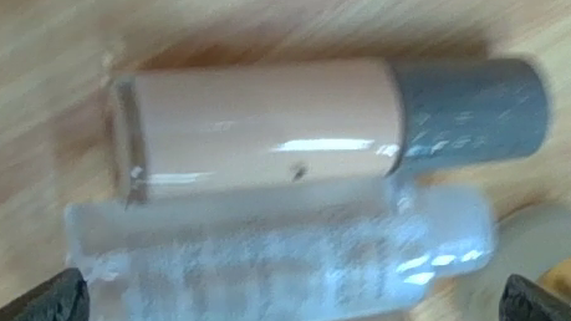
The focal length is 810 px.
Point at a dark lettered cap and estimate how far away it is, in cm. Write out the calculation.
Pixel: (475, 103)
Edges: (469, 60), (474, 163)
Apparent size = sqrt((474 - 469)^2 + (163 - 60)^2) = 103 px
Real size ≈ 2.8 cm
Distance from the camera = focal length * real size / apparent size = 810 * 2.8 / 103 = 22.0 cm
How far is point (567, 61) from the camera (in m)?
0.253
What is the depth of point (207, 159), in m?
0.193
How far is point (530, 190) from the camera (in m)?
0.274
